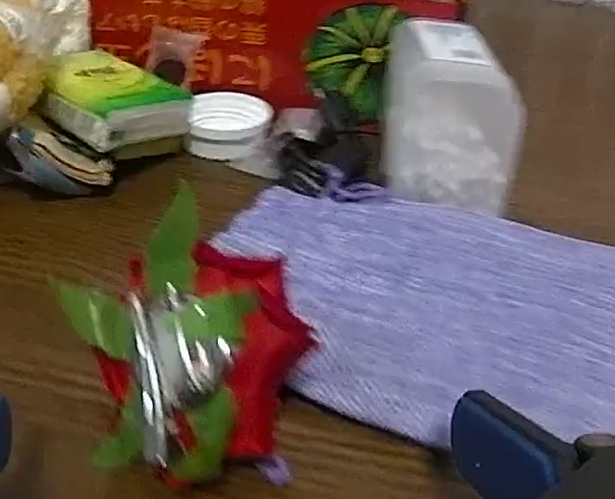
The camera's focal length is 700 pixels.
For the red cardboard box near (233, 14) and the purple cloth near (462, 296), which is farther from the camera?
red cardboard box

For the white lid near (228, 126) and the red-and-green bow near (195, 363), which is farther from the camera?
white lid

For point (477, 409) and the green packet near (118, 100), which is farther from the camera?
green packet near (118, 100)

